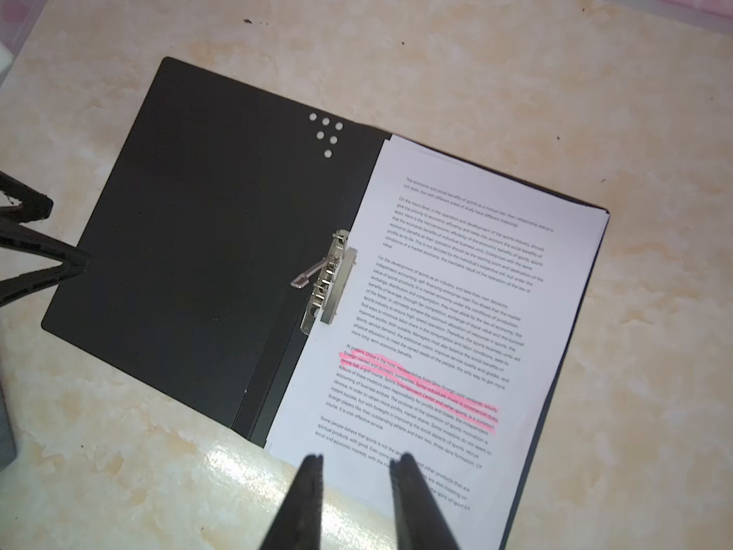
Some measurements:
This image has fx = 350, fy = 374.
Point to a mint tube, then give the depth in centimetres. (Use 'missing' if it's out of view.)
missing
Does the photo show a metal clip?
yes
